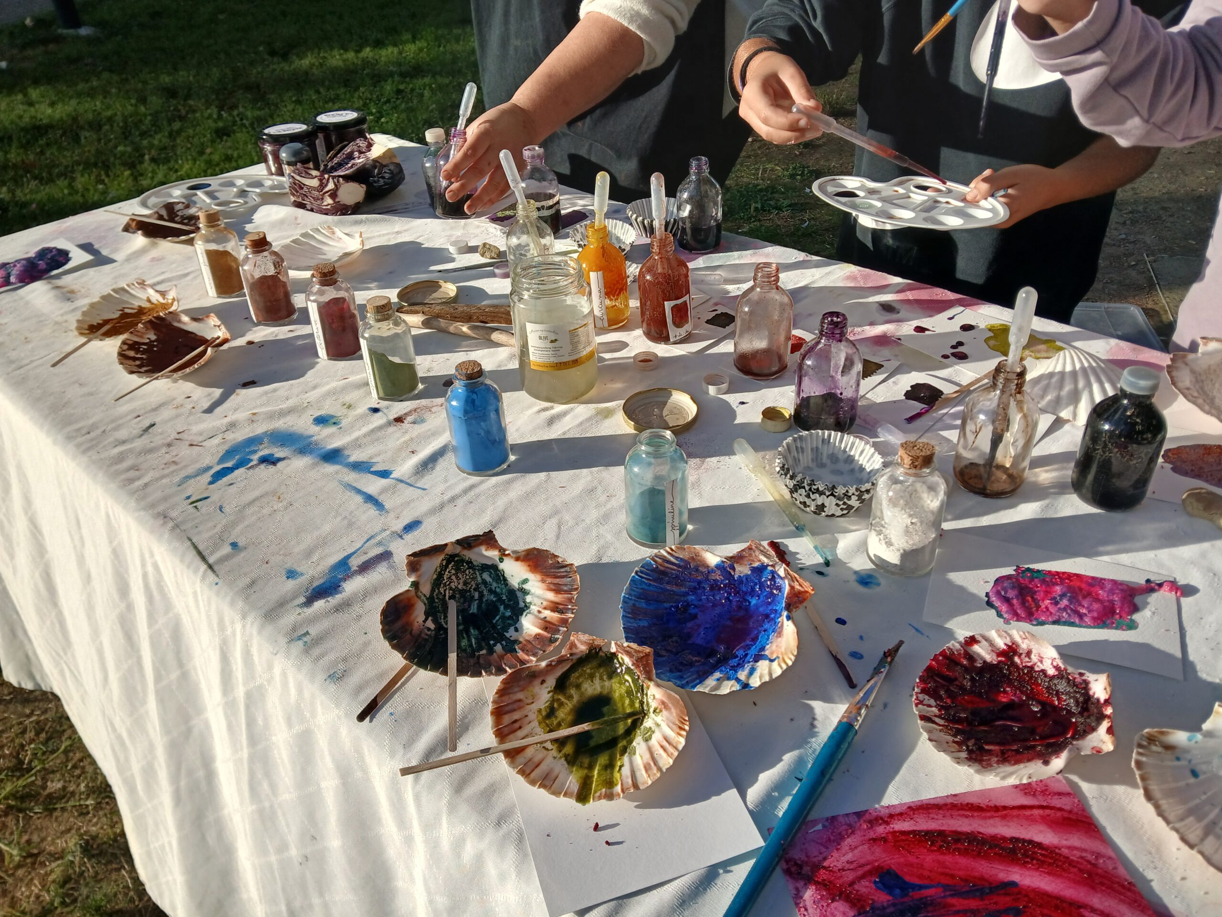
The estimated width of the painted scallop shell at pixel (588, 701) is 106 mm.
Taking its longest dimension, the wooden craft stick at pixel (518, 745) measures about 132 mm.
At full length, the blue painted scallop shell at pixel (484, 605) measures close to 122 mm.
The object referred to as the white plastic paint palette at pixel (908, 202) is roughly 184 mm long.
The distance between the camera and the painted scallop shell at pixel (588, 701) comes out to 607 mm.
